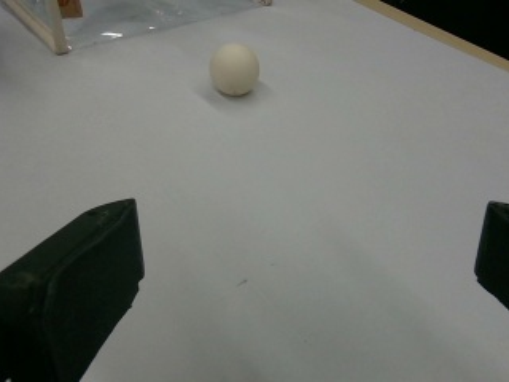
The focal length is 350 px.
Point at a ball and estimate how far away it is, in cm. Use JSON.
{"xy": [234, 69], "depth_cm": 26.1}
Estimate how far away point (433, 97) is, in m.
0.318
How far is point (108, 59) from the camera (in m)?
0.298
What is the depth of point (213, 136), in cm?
24.7
